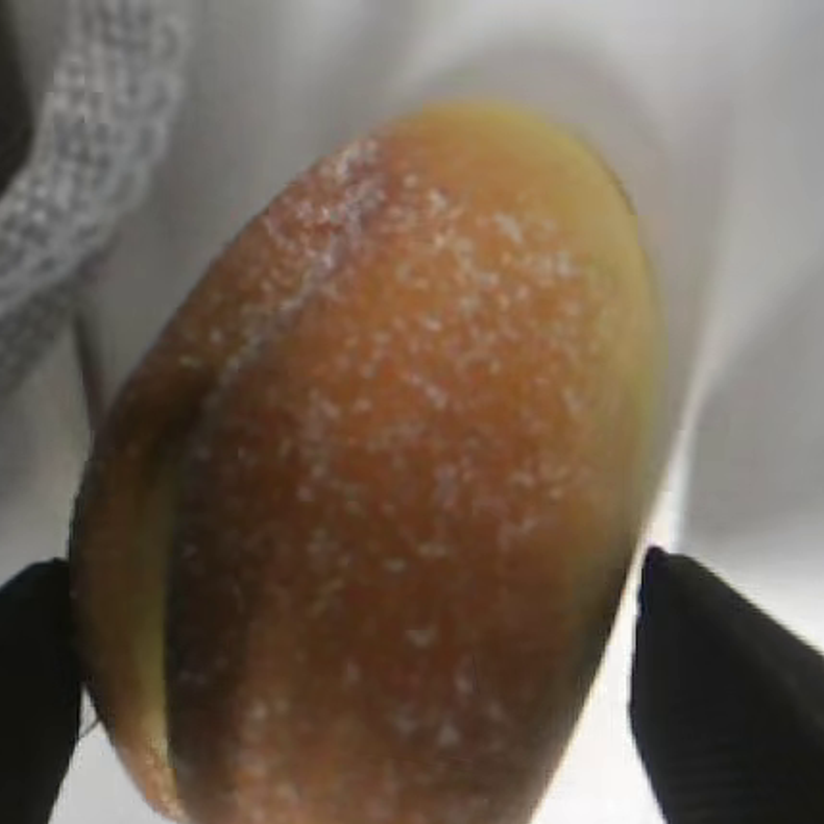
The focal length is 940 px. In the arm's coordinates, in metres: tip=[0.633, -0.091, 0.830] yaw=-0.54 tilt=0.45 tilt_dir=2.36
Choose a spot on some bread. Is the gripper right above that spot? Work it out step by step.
Bread: pixel (358, 517)
Going straight down, the gripper lands at: (357, 624)
Error right in the image ≈ 0.009 m
Error up in the image ≈ 0.024 m
Image right, in the arm's axes = (cos(yaw), sin(yaw)) = (cos(-0.54), sin(-0.54)) = (0.858, -0.514)
Image up, in the arm's axes = (-sin(yaw), cos(yaw)) = (0.514, 0.858)
Move = error right × image right + error up × image up = 0.009 × (0.858, -0.514) + 0.024 × (0.514, 0.858) = (0.020, 0.016) m
New position = tip + move = (0.633, -0.091) + (0.020, 0.016) = (0.653, -0.075) m
Length of the move = √(0.020² + 0.016²) = 0.026 m
Lined up (within 0.02 m)? 0.026 ≥ 0.02, so no
